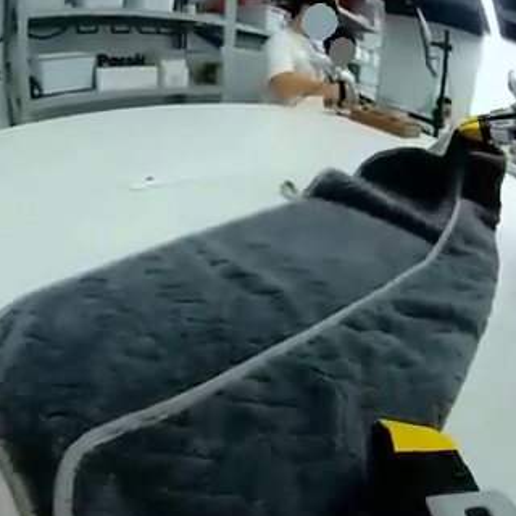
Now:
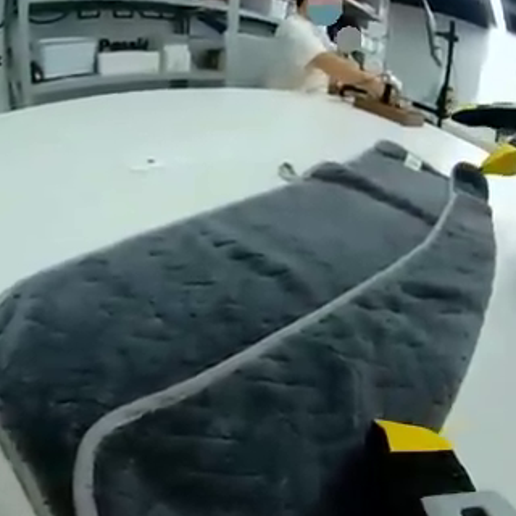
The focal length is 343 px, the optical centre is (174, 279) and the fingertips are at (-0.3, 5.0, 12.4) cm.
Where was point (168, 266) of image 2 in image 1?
[163, 285]
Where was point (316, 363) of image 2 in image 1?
[300, 385]
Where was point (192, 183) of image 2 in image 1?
[190, 200]
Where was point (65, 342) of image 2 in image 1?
[59, 359]
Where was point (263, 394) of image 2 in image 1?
[245, 415]
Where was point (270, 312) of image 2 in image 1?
[259, 331]
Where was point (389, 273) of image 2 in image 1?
[383, 292]
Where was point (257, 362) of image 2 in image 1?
[240, 382]
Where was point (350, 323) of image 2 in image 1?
[337, 344]
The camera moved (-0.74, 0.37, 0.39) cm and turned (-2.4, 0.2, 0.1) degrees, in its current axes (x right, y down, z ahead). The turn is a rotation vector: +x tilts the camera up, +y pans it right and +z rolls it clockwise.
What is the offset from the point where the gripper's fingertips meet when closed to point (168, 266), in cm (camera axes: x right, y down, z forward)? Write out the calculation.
Same point in image 1: (163, 285)
Lens distortion: small
With the camera's turn undone = (163, 285) rotated by (2.4, -0.2, -0.1) degrees = (162, 271)
Disparity in x = 162 - 168 = -6 px, too small to triangulate
Estimated depth: about 21.7 cm
Right of the camera = (x - centre x) * depth / focal length = (168 - 174) * 21.7 / 343 = -0.4 cm
Down from the camera = (y - centre y) * depth / focal length = (266 - 279) * 21.7 / 343 = -0.8 cm
From the fingertips = (right, down, depth) - fingertips = (-0.4, -0.8, 21.7) - (-0.3, 5.0, 12.4) = (-0.1, -5.8, 9.3) cm
Between the fingers? no
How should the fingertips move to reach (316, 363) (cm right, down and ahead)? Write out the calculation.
Same point in image 1: (300, 385)
Lens distortion: large, but it has little effect on this depth
With the camera's turn undone = (300, 385) rotated by (2.4, -0.2, -0.1) degrees = (297, 369)
Disparity in x = 297 - 316 = -19 px
Pixels from centre = 297 - 174 = 123 px
Depth = (focal length * move right - pixels from centre * move ahead) / disparity = (343 * (-0.74) - 123 * 0.39) / (-19) = (-253.82 - 47.97) / (-19) = -301.79 / (-19) = 15.9 cm
Right of the camera: about 7.2 cm
Down from the camera: about 4.3 cm
From the fingertips = (right, down, depth) - fingertips = (7.2, 4.3, 15.9) - (-0.3, 5.0, 12.4) = (7.5, -0.7, 3.5) cm
Between the fingers? no
